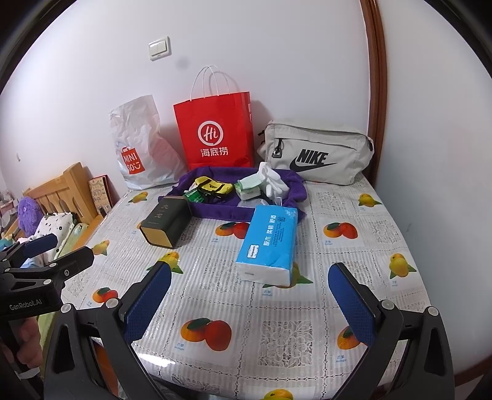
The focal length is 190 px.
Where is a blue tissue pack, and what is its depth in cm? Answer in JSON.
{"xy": [269, 243], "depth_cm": 31.3}
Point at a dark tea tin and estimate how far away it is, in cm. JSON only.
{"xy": [166, 222], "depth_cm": 38.0}
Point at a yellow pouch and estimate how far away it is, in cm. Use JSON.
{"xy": [214, 186], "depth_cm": 53.7}
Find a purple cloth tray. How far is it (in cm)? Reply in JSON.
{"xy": [221, 212], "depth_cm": 45.3}
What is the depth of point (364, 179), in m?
0.567
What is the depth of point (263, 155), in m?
0.624
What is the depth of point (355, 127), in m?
0.618
